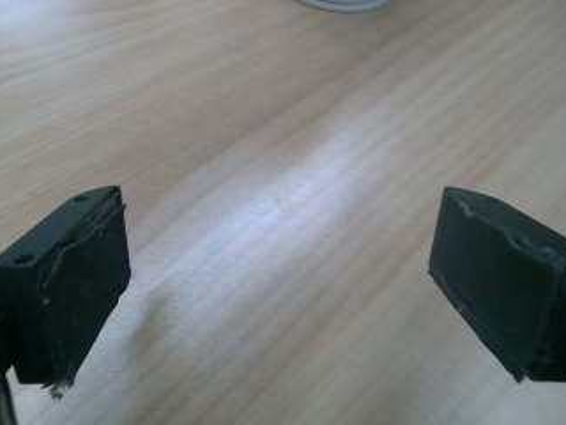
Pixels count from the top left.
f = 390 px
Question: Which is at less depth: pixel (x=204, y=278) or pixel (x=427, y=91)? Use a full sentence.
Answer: The nearer to the camera, of pixel (x=204, y=278) and pixel (x=427, y=91), is pixel (x=204, y=278).

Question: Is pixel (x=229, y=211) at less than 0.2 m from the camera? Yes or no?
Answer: yes

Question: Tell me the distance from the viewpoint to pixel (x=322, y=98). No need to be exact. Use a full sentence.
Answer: Pixel (x=322, y=98) has a depth from the camera of 0.17 m.

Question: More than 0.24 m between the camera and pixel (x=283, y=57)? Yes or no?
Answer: no

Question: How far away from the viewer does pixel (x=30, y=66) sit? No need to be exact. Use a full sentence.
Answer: In this image, the depth of pixel (x=30, y=66) is roughly 0.15 m.

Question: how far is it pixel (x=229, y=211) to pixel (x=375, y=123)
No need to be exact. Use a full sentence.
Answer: The actual distance between pixel (x=229, y=211) and pixel (x=375, y=123) is close to 0.08 m.

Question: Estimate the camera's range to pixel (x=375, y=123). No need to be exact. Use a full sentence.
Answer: The photo places pixel (x=375, y=123) at a depth of 0.17 m.

